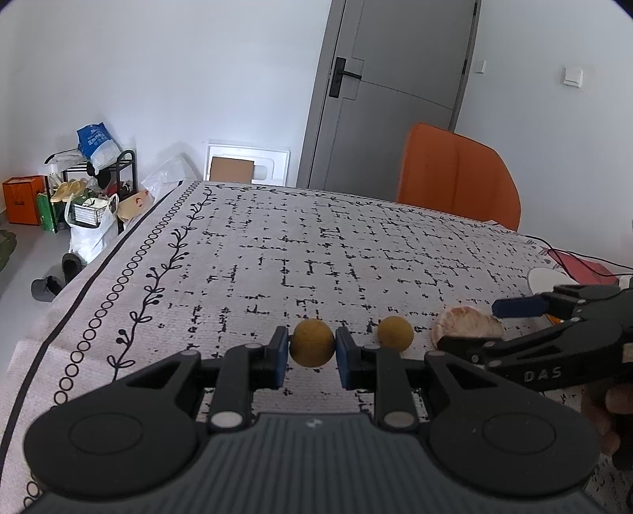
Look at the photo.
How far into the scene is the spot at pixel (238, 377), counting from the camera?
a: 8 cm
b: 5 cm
a

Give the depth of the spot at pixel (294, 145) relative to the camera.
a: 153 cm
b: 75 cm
a

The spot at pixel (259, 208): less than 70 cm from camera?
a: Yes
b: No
a

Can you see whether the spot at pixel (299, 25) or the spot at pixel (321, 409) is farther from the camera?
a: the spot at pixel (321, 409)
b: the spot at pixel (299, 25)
b

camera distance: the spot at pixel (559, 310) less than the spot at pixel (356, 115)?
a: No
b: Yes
b

